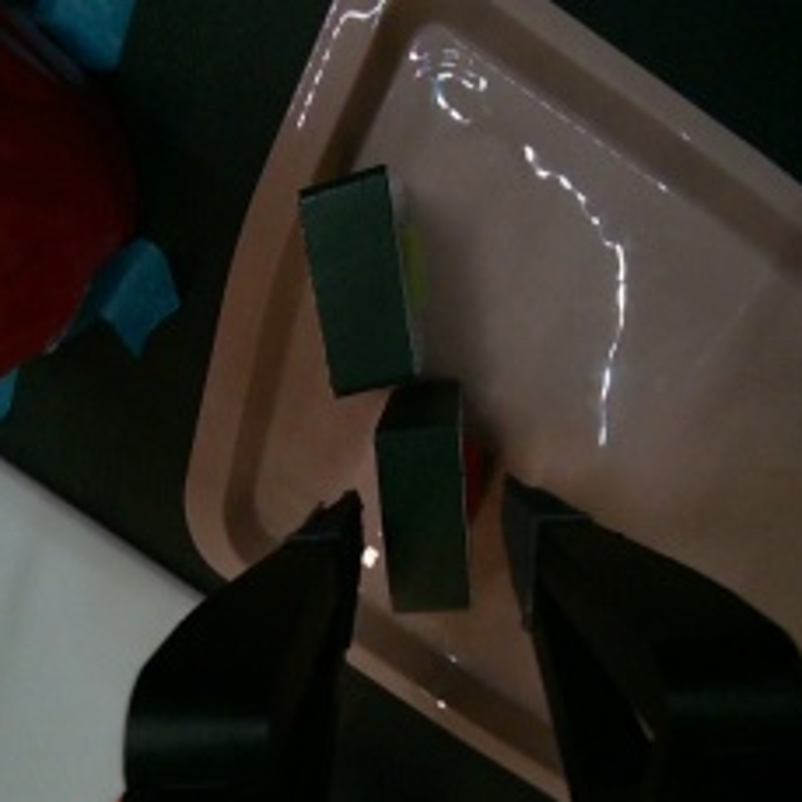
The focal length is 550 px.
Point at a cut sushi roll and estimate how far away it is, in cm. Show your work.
Pixel: (369, 281)
Opposite edges: (311, 289), (401, 274)
Apparent span = √((401 - 311)² + (289 - 274)²) = 91 px
True span ≈ 2.1 cm
Depth = focal length · true span / apparent span = 550 · 2.1 / 91 = 12.7 cm
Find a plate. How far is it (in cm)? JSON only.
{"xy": [674, 422], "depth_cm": 15.5}
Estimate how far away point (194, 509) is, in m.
0.169
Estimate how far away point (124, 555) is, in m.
0.182
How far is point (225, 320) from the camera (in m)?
0.155
